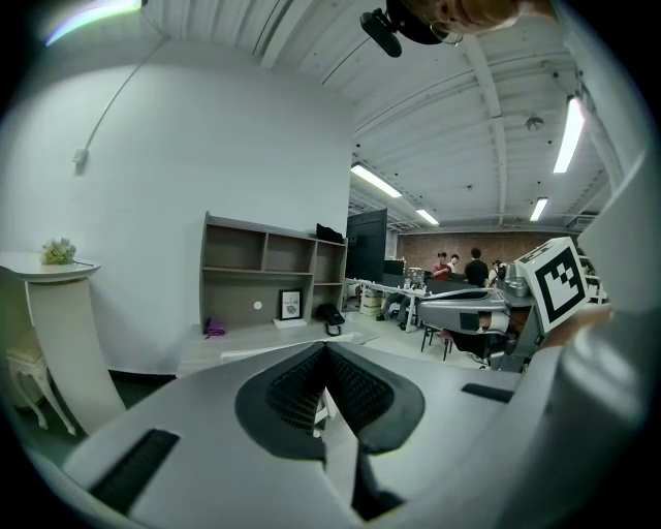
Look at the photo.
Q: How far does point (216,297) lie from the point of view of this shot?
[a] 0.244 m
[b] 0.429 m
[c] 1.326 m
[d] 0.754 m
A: [d]
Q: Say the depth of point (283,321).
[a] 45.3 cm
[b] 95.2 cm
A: [b]
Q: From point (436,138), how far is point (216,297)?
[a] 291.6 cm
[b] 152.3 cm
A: [a]
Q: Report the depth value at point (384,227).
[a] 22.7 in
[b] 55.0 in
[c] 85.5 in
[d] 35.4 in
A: [b]
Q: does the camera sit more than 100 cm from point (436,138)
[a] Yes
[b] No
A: [a]
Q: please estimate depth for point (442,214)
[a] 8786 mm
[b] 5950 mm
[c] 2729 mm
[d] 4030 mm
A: [d]
